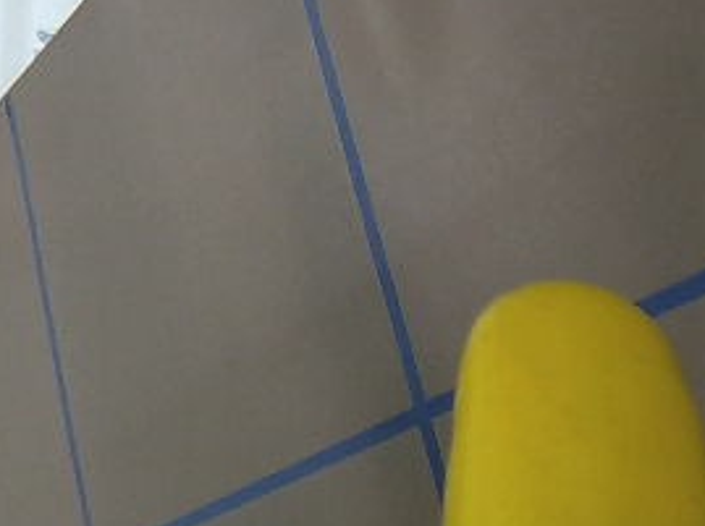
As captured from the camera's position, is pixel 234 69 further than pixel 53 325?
No

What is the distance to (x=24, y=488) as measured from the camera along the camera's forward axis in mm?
1035

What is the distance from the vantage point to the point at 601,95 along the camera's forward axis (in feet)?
1.796

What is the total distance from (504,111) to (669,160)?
10.3 centimetres

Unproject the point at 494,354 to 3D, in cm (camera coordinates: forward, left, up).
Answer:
(16.7, -2.0, -1.3)

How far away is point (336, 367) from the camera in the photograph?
2.310 ft

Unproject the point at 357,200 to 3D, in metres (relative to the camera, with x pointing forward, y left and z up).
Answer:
(0.686, -0.003, 0.036)

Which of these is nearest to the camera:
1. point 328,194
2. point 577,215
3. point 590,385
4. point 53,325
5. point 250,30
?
point 590,385

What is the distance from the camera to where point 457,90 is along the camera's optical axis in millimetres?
621

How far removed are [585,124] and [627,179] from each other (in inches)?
1.41

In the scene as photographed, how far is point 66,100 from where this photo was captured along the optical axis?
0.961 meters

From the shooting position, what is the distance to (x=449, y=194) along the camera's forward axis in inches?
24.67

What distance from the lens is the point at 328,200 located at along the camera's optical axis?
0.705m

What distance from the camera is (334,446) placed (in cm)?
70.8

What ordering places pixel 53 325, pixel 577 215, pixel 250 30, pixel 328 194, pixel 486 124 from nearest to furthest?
pixel 577 215 → pixel 486 124 → pixel 328 194 → pixel 250 30 → pixel 53 325

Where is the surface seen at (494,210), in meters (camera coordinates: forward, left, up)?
(0.602, -0.071, 0.026)

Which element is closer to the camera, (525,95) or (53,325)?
(525,95)

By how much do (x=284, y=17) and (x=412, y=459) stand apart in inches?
10.96

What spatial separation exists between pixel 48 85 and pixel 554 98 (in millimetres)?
540

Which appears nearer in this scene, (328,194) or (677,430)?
(677,430)

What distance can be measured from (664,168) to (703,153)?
21mm

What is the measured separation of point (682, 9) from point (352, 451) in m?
0.318

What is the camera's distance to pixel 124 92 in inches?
34.95
